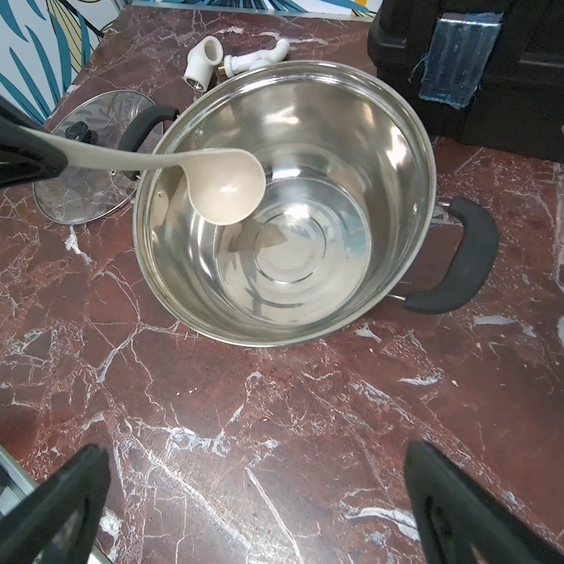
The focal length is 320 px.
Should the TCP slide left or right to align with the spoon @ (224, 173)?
left
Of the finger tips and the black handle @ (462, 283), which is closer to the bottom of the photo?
the finger tips
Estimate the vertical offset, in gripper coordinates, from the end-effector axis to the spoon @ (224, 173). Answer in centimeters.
2.9 up
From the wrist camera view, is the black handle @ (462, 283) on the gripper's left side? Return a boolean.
false
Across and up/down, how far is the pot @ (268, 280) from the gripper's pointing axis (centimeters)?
1.6 to the right, 8.2 down
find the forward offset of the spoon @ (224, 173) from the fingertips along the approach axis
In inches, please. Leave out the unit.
11.3
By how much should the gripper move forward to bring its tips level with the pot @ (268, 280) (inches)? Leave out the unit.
10.6
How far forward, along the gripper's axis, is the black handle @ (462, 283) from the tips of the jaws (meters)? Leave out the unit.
0.118
